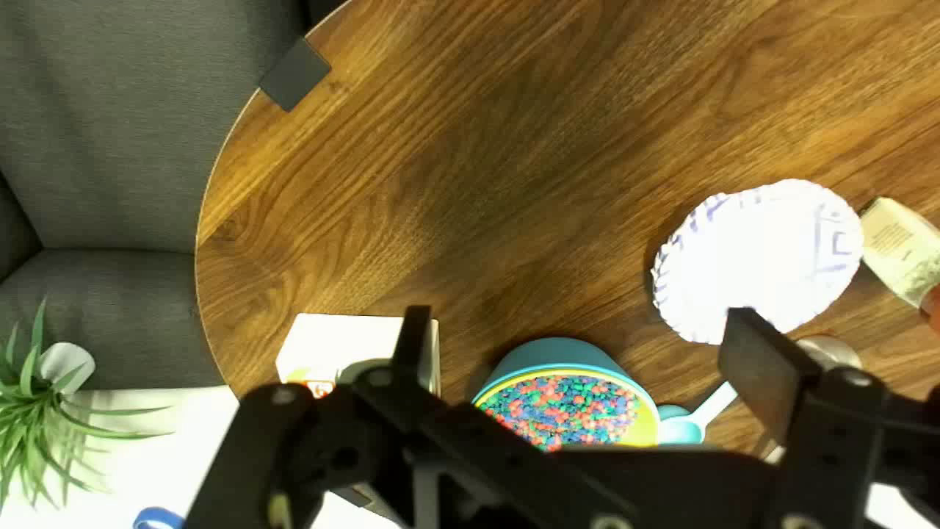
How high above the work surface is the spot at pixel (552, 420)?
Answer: 5.5 cm
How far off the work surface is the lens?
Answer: 37.0 cm
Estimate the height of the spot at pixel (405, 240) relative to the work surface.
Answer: 0.0 cm
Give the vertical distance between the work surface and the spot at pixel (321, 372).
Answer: 6.4 cm
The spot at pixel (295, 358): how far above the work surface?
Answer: 5.5 cm
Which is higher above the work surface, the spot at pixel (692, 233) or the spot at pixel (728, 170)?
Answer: the spot at pixel (692, 233)
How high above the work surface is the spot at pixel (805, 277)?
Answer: 2.1 cm
